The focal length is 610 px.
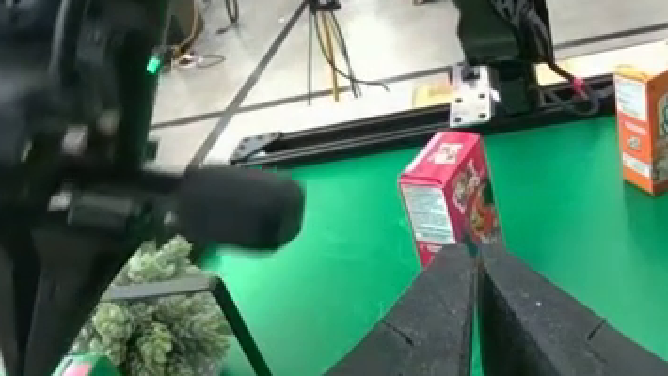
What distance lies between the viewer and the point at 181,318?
1.471 ft

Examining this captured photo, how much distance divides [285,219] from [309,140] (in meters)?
0.606

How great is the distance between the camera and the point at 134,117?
0.801ft

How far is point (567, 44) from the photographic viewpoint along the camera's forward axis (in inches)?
108.66

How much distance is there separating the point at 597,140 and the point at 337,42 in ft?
2.959

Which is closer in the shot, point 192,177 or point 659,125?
point 192,177

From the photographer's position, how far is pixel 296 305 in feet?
1.882

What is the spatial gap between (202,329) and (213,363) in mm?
40

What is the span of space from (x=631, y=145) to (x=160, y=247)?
0.415 meters

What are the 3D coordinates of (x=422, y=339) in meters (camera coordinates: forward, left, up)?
(0.069, -0.010, -0.017)

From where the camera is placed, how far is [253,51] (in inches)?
160.17

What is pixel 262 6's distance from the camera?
16.095 ft

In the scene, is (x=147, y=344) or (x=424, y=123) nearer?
(x=147, y=344)

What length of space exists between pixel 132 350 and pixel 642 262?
392mm

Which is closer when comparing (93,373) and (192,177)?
(192,177)

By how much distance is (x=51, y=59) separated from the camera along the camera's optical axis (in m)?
0.213

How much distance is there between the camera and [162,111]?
3.624m

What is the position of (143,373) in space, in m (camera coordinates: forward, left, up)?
(0.430, 0.124, -0.123)

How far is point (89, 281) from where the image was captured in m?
0.252

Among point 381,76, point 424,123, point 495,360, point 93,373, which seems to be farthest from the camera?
point 381,76

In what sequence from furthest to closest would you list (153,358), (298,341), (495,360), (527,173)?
(527,173) > (298,341) > (153,358) > (495,360)

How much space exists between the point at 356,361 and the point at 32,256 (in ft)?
0.707

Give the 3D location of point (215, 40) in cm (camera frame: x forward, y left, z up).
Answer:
(450.7, 83.9, 106.8)
